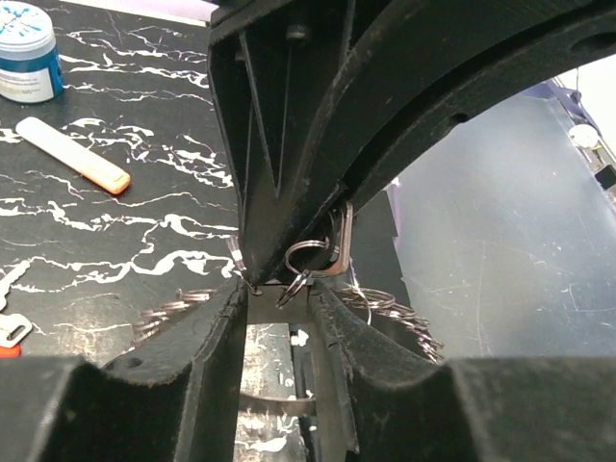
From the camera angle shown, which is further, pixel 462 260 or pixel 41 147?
pixel 462 260

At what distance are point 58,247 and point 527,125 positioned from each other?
2.249 ft

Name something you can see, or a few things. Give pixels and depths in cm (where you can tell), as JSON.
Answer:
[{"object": "keyring", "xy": [397, 313]}, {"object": "blue-white lidded jar", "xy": [21, 53], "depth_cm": 36.2}, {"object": "orange cap", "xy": [68, 153], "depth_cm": 37.1}]

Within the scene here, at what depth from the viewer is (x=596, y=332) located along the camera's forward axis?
471 millimetres

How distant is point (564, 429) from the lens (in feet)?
0.102

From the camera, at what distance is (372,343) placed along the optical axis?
0.285ft

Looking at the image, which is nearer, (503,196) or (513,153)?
(503,196)

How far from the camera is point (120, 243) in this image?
0.352 meters

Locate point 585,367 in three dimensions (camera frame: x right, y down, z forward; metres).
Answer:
(0.022, 0.011, 0.035)

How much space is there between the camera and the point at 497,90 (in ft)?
0.310

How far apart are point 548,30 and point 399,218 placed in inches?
15.92

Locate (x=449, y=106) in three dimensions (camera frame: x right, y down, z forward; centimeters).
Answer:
(3.2, -2.8, 9.6)

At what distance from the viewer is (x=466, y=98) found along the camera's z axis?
9.5 cm

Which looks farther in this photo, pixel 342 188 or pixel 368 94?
pixel 342 188

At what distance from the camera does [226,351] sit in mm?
94

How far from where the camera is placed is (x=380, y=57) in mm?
77

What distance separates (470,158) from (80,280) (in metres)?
0.501

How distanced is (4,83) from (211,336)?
435mm
